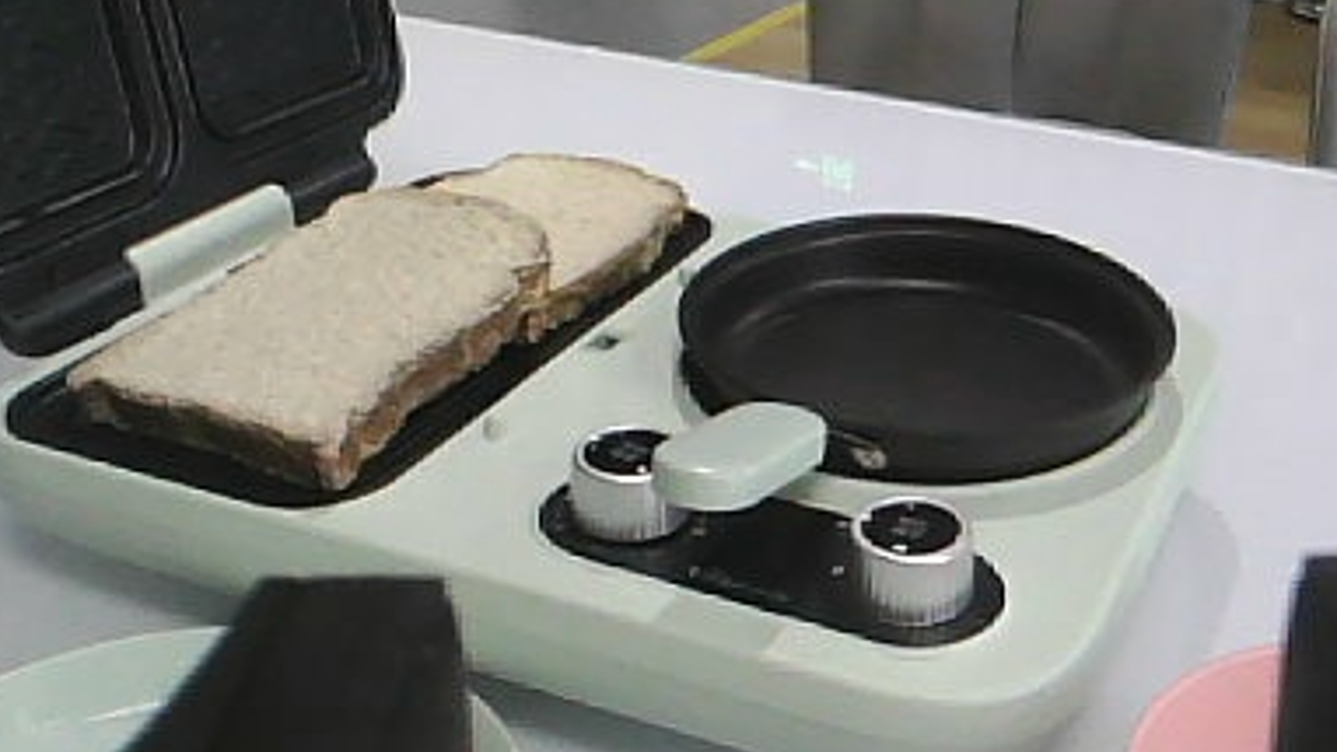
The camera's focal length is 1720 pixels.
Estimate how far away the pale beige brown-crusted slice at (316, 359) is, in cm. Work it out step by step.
Physical size ≈ 13.1 cm
Opposite edges: (183, 442), (533, 224)
Size in pixels = sqrt((533 - 183)^2 + (442 - 224)^2) = 412 px
Depth = focal length * physical size / size in pixels = 1720 * 13.1 / 412 = 54.7 cm
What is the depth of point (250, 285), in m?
0.57
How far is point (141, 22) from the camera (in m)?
0.61
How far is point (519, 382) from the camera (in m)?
0.55
